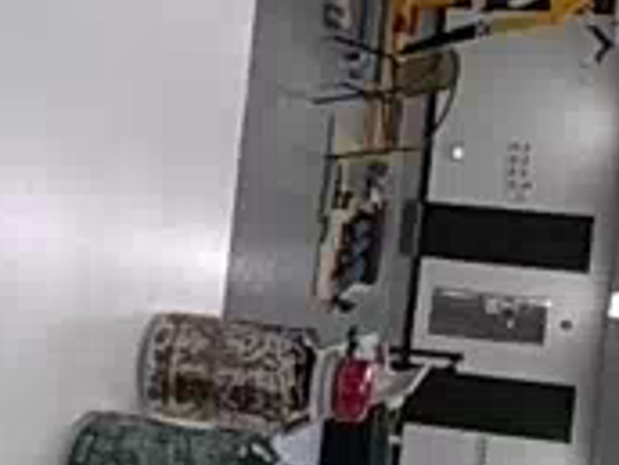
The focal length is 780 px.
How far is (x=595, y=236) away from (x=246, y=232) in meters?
6.10

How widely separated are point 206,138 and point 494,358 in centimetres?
872.9

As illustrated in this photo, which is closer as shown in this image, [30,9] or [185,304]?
[30,9]

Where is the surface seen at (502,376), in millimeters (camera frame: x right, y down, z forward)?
(2225, 1666, 8805)

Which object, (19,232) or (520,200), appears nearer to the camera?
(19,232)

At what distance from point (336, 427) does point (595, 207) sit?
755.6 cm

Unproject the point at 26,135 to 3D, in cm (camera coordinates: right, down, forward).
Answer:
(-11.6, -4.0, 33.1)

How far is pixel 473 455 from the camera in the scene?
29.081ft

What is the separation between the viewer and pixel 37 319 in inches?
13.82

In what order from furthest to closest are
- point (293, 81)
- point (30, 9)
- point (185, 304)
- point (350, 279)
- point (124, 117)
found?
point (350, 279) → point (293, 81) → point (185, 304) → point (124, 117) → point (30, 9)

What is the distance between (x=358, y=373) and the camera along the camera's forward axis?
456 millimetres

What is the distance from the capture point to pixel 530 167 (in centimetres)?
861.3

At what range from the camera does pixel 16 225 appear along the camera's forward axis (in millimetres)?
330

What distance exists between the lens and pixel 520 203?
8635 millimetres

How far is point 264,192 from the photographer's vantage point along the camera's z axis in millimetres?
3656

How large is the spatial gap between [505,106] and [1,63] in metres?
8.83

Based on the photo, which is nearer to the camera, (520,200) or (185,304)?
(185,304)

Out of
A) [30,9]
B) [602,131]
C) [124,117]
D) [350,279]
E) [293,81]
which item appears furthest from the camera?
[602,131]

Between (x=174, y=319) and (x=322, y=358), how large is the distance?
0.09m

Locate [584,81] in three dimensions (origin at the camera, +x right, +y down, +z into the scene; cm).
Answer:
(303.2, -165.8, 851.0)

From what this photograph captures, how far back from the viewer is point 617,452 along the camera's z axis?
754.9 cm

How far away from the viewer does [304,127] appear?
4.24m

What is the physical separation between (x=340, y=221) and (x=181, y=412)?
4571 millimetres
